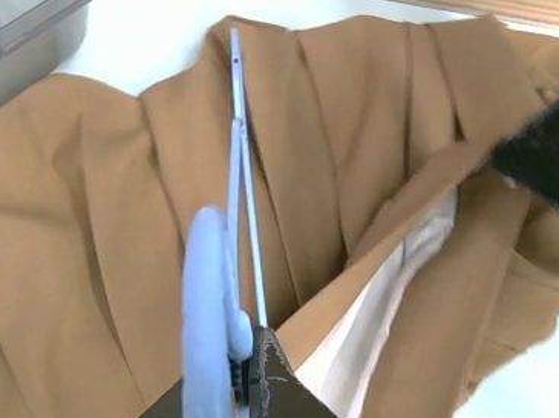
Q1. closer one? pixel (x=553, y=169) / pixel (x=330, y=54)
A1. pixel (x=553, y=169)

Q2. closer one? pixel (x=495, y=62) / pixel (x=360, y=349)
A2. pixel (x=360, y=349)

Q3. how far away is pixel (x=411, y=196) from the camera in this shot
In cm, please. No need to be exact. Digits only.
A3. 31

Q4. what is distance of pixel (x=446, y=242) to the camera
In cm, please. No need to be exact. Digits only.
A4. 32

